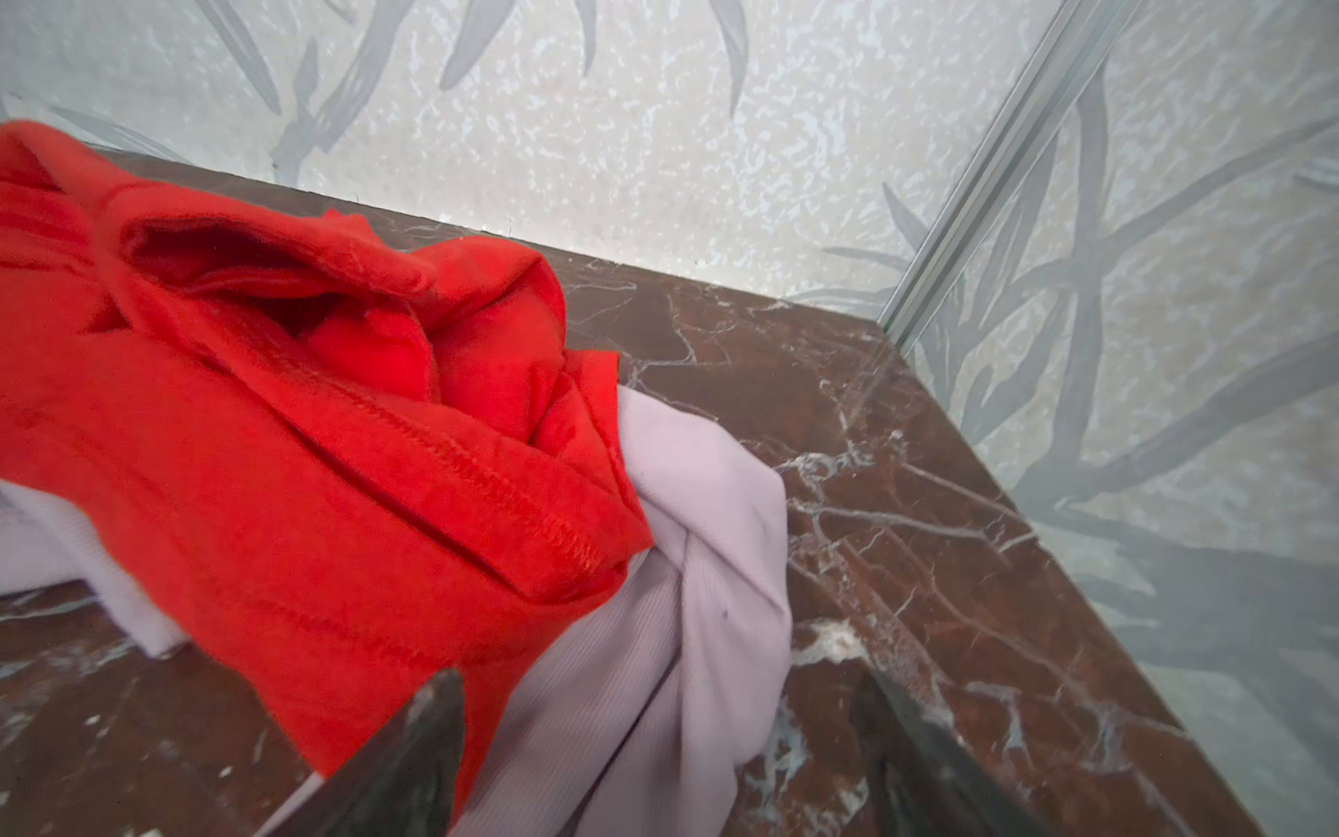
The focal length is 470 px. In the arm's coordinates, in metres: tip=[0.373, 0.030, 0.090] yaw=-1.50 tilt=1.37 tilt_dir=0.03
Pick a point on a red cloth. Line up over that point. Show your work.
Red cloth: at (314, 413)
Spot straight below the gripper: (594, 799)
Offset right in the picture: about -0.083 m
Offset up in the picture: about 0.046 m
Picture right, in the arm's axes = (cos(yaw), sin(yaw)) = (cos(-1.50), sin(-1.50)) = (0.071, -0.997)
Picture up, in the arm's axes = (-sin(yaw), cos(yaw)) = (0.997, 0.071)
Move = offset right * picture right + offset up * picture up = -0.083 * (0.071, -0.997) + 0.046 * (0.997, 0.071) = (0.040, 0.086) m
New position = tip + move = (0.373, 0.030) + (0.040, 0.086) = (0.413, 0.116) m
Length of the move = sqrt(0.040^2 + 0.086^2) = 0.095 m
Lined up before moving (within 0.02 m)? 0.095 >= 0.02, so no
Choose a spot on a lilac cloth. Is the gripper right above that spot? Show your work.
Lilac cloth: at (639, 710)
Spot straight below the gripper: (594, 799)
Offset right in the picture: about 0.013 m
Offset up in the picture: about 0.023 m
Picture right, in the arm's axes = (cos(yaw), sin(yaw)) = (cos(-1.50), sin(-1.50)) = (0.071, -0.997)
Picture up, in the arm's axes = (-sin(yaw), cos(yaw)) = (0.997, 0.071)
Move = offset right * picture right + offset up * picture up = 0.013 * (0.071, -0.997) + 0.023 * (0.997, 0.071) = (0.024, -0.011) m
New position = tip + move = (0.373, 0.030) + (0.024, -0.011) = (0.397, 0.019) m
Length of the move = sqrt(0.024^2 + (-0.011)^2) = 0.026 m
Lined up (within 0.02 m)? 0.026 >= 0.02, so no
